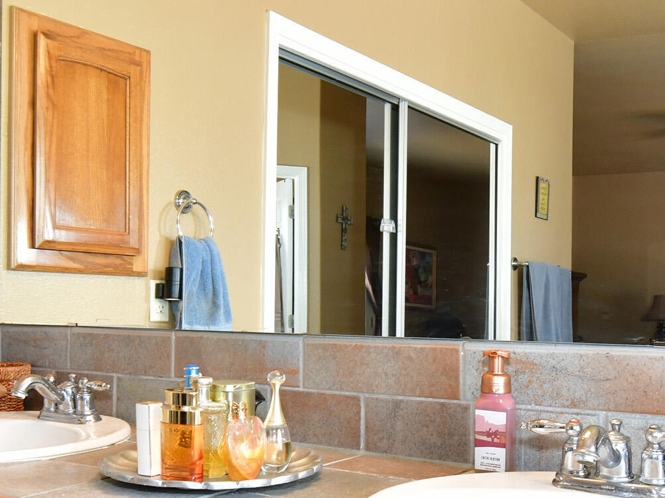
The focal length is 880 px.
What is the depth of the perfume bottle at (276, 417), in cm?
128.0
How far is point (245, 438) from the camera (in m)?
1.199
